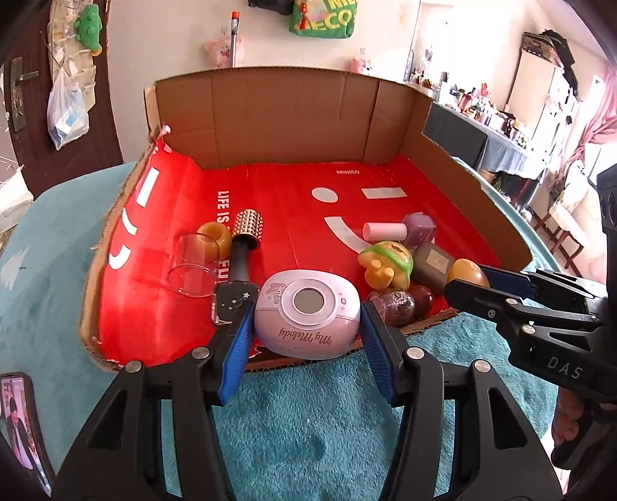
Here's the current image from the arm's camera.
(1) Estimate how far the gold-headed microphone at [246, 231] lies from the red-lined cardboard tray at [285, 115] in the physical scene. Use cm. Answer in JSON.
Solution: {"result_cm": 17.2}
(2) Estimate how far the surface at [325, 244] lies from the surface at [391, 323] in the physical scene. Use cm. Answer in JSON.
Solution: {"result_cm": 9.8}
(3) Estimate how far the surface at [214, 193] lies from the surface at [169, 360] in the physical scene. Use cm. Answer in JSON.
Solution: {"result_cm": 19.3}
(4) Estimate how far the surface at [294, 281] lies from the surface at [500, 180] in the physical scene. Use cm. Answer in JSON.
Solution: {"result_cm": 241.5}
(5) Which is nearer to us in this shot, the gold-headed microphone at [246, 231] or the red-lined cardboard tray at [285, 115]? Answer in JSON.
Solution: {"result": "gold-headed microphone"}
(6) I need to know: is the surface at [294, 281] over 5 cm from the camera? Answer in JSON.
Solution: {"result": true}
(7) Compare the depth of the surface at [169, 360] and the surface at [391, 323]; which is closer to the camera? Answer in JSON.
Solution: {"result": "surface at [169, 360]"}
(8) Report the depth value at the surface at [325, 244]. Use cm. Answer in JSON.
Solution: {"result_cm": 22.3}
